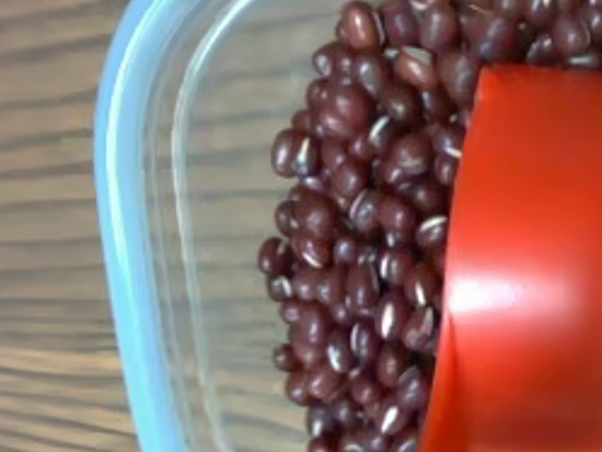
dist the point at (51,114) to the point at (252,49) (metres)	0.060
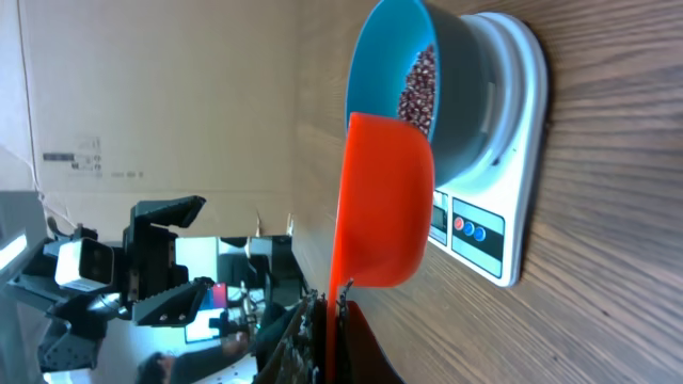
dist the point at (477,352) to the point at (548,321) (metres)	0.096
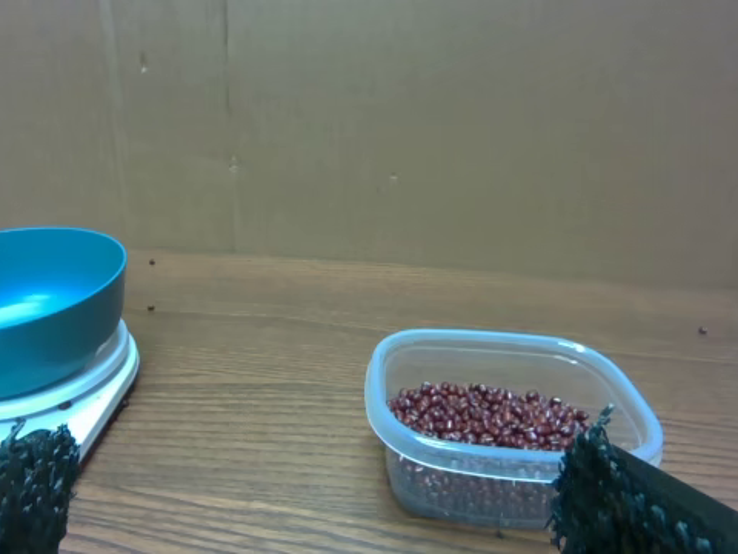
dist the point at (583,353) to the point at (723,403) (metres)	0.173
